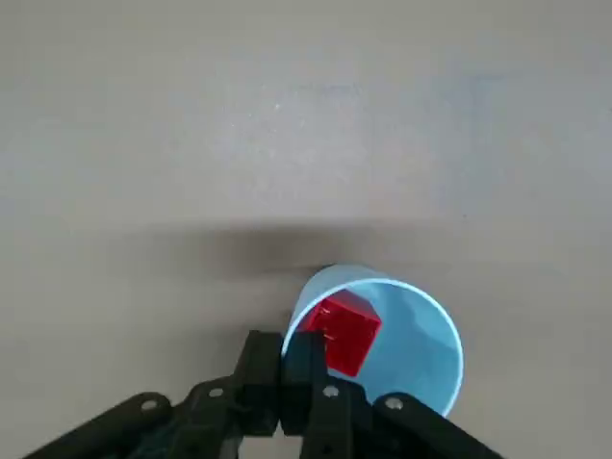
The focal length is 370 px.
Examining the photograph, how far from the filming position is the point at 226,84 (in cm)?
21.4

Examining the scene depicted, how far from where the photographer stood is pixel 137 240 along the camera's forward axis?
22.1 centimetres

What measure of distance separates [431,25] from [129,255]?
223 mm

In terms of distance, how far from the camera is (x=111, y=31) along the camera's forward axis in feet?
0.685

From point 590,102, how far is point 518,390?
18.6 centimetres

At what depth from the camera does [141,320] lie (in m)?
0.226

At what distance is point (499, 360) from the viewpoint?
9.31 inches

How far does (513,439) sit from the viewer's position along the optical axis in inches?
9.55

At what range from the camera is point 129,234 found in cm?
22.1

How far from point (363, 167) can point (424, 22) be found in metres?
0.090

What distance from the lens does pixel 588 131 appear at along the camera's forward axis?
22.4 centimetres

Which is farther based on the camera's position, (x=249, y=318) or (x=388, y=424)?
(x=249, y=318)

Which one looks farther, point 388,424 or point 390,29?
point 390,29

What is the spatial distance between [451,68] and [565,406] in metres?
0.230

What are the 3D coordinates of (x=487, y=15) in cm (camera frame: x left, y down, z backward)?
(-10.5, -12.4, -21.5)

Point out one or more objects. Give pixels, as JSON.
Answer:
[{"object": "blue cup", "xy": [384, 336]}, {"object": "red block", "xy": [342, 332]}]

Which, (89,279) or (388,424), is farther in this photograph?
(89,279)

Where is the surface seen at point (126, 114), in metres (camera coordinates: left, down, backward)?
(0.103, -0.066, -0.214)
